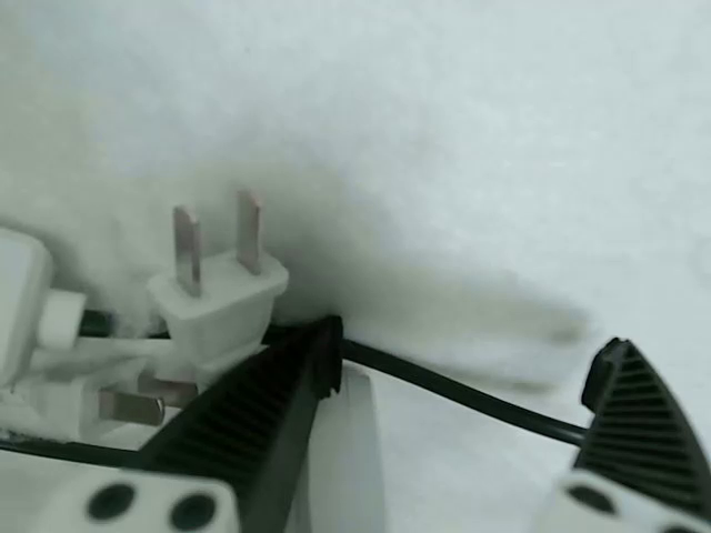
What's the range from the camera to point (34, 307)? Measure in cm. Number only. 10
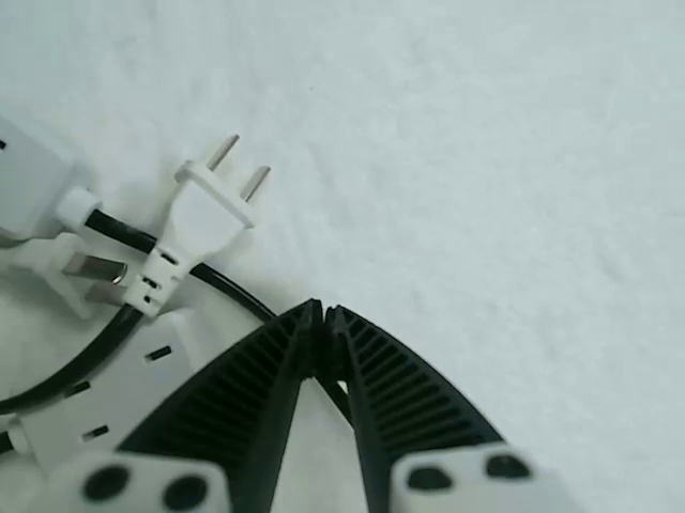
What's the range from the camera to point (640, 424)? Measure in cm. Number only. 15
